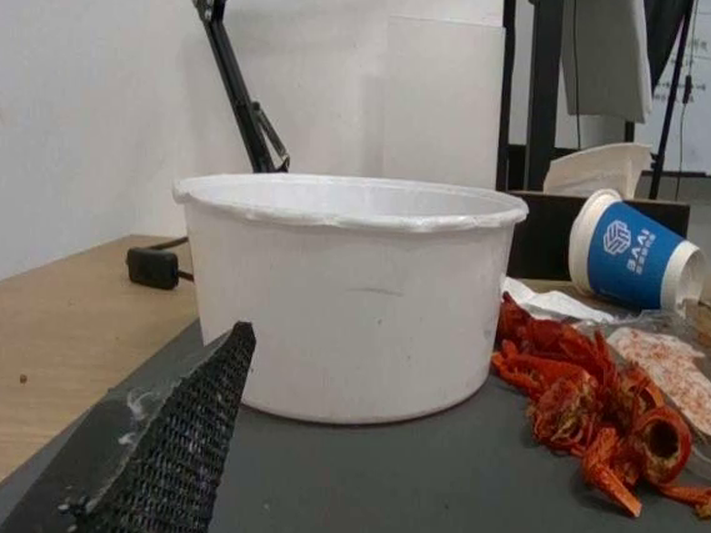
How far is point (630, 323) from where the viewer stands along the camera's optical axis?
446 millimetres

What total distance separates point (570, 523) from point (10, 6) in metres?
0.862

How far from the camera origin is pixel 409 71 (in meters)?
0.769

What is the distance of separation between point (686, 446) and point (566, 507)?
60 millimetres

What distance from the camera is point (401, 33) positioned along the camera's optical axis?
2.490 feet

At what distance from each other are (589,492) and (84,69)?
79.3cm

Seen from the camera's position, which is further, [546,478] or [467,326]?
[467,326]

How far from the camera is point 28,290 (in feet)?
1.994

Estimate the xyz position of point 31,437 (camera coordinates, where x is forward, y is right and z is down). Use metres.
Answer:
(0.344, -0.166, 0.067)

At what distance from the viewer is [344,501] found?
10.41 inches

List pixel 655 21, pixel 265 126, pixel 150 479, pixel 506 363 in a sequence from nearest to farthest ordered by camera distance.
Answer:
pixel 150 479, pixel 506 363, pixel 265 126, pixel 655 21

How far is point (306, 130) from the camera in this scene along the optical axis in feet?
2.729

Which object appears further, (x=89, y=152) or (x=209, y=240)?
(x=89, y=152)

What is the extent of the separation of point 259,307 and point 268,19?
551 millimetres

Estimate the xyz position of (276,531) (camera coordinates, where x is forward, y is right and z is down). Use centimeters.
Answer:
(24.7, -3.0, 7.9)

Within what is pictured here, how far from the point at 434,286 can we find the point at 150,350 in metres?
0.234

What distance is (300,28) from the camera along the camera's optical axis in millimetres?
801

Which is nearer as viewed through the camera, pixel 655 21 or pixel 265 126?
pixel 265 126

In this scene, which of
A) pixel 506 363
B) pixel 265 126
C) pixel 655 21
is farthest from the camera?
pixel 655 21

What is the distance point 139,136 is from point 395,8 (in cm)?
36.7

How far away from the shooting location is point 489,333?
0.365 metres

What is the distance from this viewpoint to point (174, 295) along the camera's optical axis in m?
0.583

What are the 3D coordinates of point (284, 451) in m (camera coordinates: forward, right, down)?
(0.310, -0.034, 0.069)
